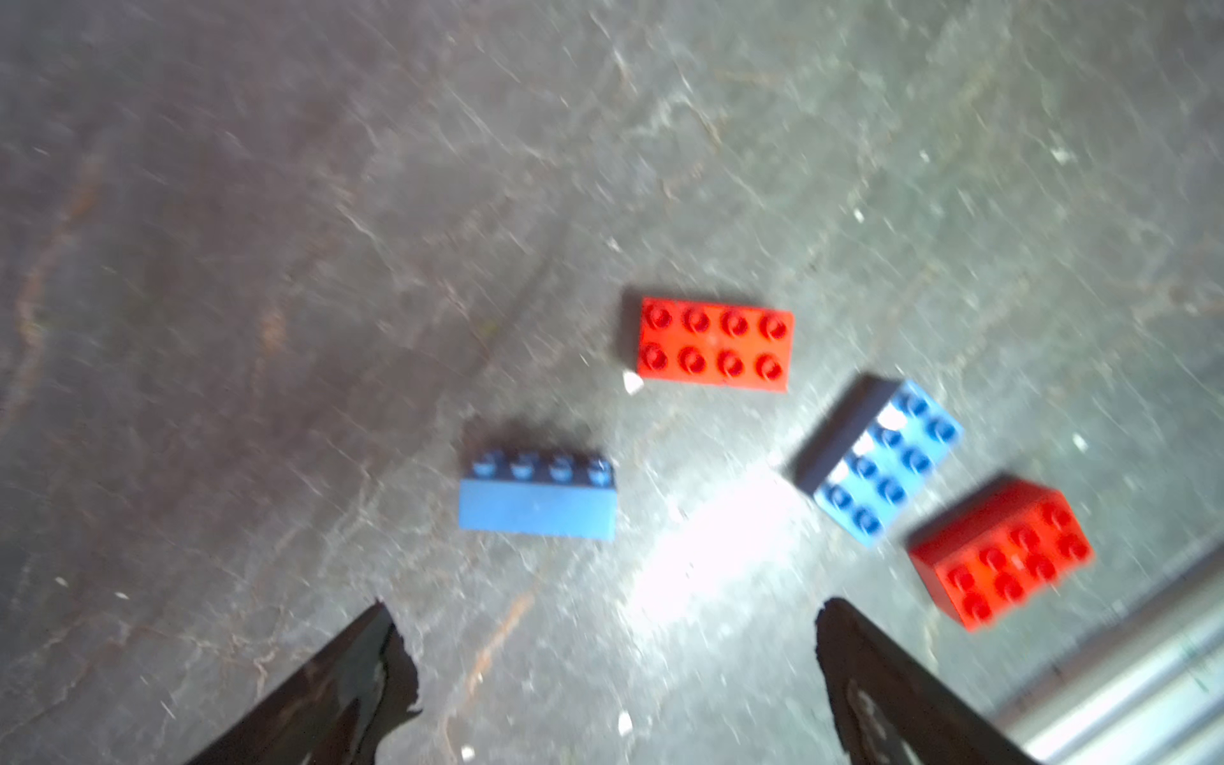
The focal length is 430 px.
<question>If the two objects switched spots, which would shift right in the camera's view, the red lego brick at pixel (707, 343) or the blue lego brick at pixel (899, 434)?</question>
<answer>the red lego brick</answer>
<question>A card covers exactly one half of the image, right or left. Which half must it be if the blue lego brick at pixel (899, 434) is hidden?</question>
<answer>right</answer>
